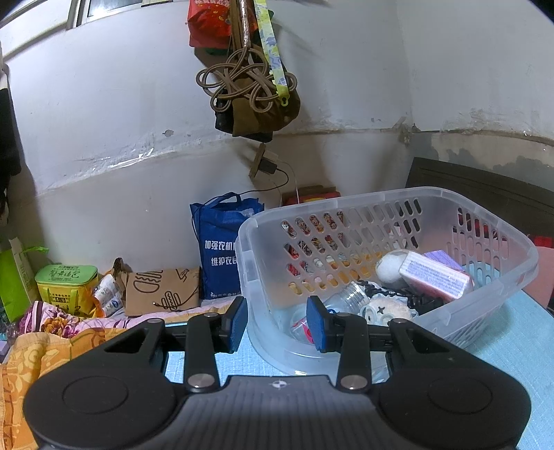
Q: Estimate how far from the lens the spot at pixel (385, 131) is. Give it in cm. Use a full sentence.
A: The camera is separated from the spot at pixel (385, 131) by 109.1 centimeters.
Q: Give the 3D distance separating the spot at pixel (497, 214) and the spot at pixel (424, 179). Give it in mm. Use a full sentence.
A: The Euclidean distance from the spot at pixel (497, 214) to the spot at pixel (424, 179) measures 445 millimeters.
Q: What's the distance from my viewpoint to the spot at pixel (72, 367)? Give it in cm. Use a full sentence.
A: The distance from the camera to the spot at pixel (72, 367) is 5.4 centimeters.
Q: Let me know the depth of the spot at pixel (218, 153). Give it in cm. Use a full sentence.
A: The spot at pixel (218, 153) appears at a camera distance of 89.2 centimeters.
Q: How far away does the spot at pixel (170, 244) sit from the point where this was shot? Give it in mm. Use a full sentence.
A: The estimated depth of the spot at pixel (170, 244) from the camera is 940 millimeters.
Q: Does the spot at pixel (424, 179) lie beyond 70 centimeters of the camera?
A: yes
